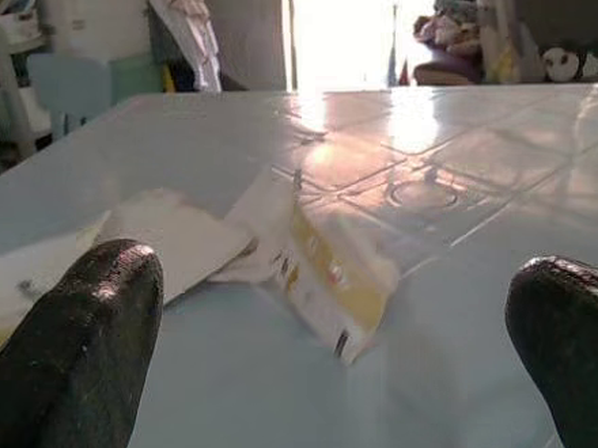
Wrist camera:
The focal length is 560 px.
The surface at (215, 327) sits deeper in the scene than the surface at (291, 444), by 2.7 inches.
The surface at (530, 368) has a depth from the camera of 3.9 inches.
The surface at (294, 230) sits 11.3 inches from the camera.
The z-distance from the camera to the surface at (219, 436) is 8.7 inches.
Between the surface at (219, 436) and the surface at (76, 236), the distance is 7.9 inches.
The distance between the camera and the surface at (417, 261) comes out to 13.4 inches.
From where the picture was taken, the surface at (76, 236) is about 14.3 inches away.
